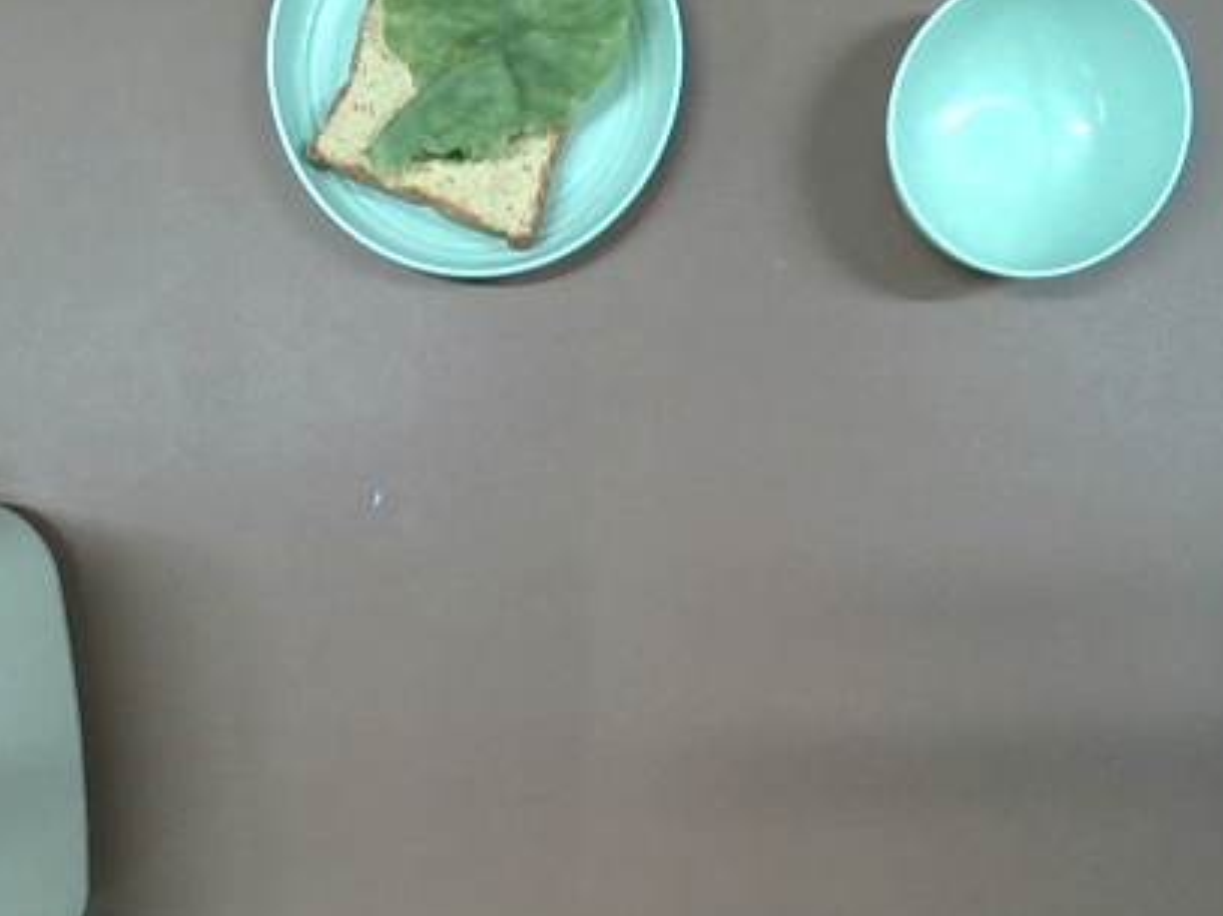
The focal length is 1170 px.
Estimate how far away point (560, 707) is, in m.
0.618
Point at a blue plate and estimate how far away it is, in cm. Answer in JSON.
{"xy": [623, 127], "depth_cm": 56.5}
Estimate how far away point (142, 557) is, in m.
0.614
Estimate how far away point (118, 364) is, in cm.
59.9
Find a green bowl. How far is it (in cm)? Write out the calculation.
Location: (1044, 103)
Opposite edges: (887, 121), (1191, 121)
Apparent size = 1191 - 887 = 304 px
Physical size ~ 13.5 cm
Distance = focal length * physical size / apparent size = 1170 * 13.5 / 304 = 52.0 cm
